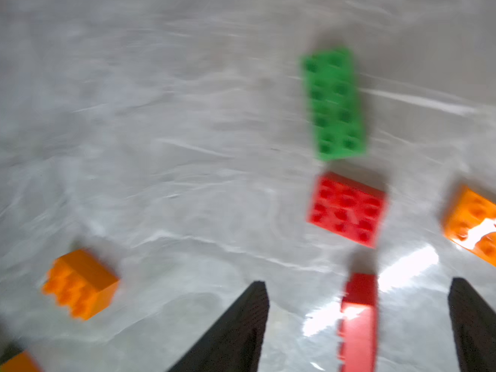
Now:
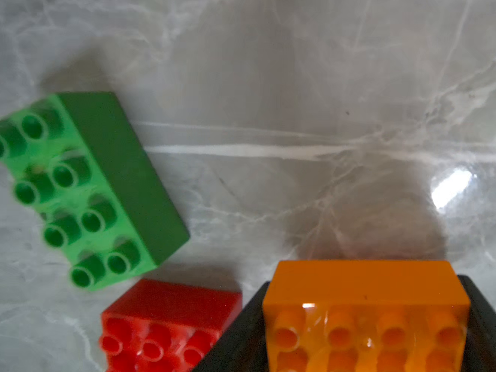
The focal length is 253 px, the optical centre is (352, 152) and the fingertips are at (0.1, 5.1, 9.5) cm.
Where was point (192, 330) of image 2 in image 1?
[363, 198]
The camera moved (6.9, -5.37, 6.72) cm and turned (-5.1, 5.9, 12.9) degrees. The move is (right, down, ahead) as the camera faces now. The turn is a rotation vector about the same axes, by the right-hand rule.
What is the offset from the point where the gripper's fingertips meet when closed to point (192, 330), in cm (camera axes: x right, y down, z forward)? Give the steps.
Same point in image 1: (363, 198)
Lens distortion: small
Corrected for the turn = (363, 198) rotated by (5.1, -5.9, -12.9) degrees = (345, 175)
Parallax in y = 175 − 330 = -155 px
Pixels from centre = 175 − 152 = 23 px
Depth = (focal length × move down − pixels from centre × move ahead) / parallax = (253 × (-5.37) − 23 × 6.72) / (-155) = (-1358.61 − 154.56) / (-155) = -1513.17 / (-155) = 9.8 cm
Right of the camera ≈ -6.2 cm
Down from the camera ≈ 6.5 cm
Offset = (right, down, depth) − fingertips = (-6.2, 6.5, 9.8) − (0.1, 5.1, 9.5) = (-6.3, 1.4, 0.3) cm
Would closing now pinch that exact spot? no
